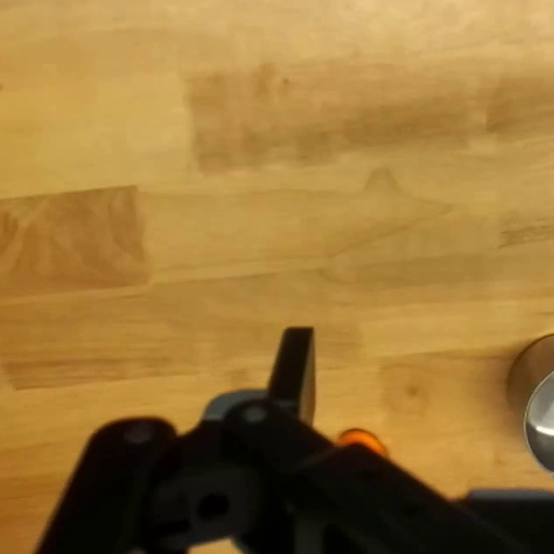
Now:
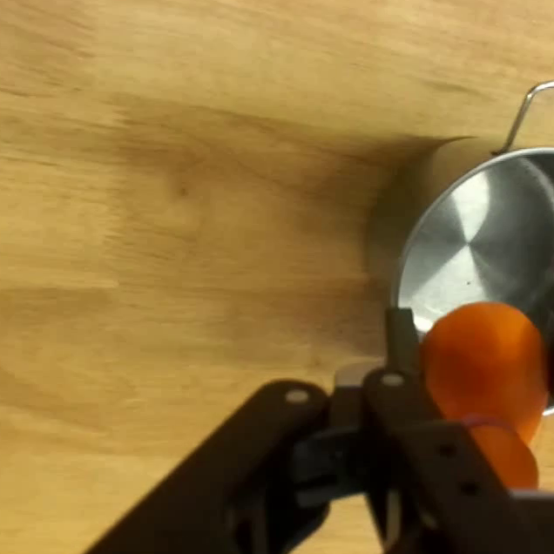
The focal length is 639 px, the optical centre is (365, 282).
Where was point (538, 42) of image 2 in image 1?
out of view
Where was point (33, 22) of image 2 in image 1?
[337, 338]
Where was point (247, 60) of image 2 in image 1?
[431, 328]
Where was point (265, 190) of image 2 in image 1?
[452, 383]
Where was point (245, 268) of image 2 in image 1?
[450, 422]
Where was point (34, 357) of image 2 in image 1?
hidden
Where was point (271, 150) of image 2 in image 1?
[450, 364]
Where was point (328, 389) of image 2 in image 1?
[507, 474]
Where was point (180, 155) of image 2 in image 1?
[409, 377]
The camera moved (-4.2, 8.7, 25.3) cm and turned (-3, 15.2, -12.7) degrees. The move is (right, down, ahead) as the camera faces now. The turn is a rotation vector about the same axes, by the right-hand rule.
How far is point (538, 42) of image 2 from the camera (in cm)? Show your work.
In image 1: out of view, so can't triangulate
Depth ≈ 25.0 cm
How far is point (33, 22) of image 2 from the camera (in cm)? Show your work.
In image 1: (337, 338)
Lens distortion: small
Without the rotation = (337, 338) rotated by (3, -15.2, 12.7) degrees = (154, 279)
Parallax in y = 279 − 22 = 257 px
Pixels from centre = 279 − 282 = -3 px
Depth = (focal length × move down − pixels from centre × move ahead) ÷ parallax = (639 × 8.7 − (-3) × 25.3) ÷ 257 = (5559.3 − (-75.9)) ÷ 257 = 5635.2 ÷ 257 = 21.9 cm
